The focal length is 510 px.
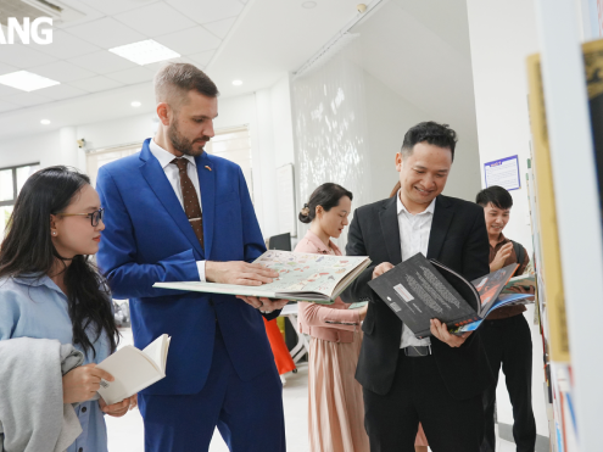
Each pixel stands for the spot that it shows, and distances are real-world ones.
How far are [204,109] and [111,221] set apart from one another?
1.42 ft

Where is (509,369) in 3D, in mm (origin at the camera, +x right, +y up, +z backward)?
(1108, -765, -2726)

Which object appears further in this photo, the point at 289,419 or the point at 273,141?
the point at 273,141

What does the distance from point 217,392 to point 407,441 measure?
2.01ft

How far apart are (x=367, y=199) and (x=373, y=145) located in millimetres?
1366

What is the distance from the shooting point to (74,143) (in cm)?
880

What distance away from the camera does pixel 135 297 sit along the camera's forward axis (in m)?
1.51

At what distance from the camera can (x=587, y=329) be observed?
1.16 feet

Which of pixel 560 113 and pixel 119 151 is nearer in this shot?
pixel 560 113

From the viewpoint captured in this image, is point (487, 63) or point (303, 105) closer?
point (487, 63)

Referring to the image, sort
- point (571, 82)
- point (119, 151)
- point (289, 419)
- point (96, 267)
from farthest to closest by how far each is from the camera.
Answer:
point (119, 151)
point (289, 419)
point (96, 267)
point (571, 82)

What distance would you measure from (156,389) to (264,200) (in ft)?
20.2

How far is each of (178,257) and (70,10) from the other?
4.52m

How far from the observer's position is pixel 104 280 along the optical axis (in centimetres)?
153

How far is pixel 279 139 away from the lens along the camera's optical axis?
7.27 m

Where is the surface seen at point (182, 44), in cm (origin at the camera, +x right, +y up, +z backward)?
(-140, 212, -605)

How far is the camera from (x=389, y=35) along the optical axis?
19.3 ft

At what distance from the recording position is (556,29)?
0.36m

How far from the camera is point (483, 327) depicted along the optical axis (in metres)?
2.68

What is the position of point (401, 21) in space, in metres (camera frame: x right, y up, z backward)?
(1.08, 2.20, -5.53)

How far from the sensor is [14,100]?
7433 millimetres

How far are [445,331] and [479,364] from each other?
0.33 meters

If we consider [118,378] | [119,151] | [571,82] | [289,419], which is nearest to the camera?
[571,82]
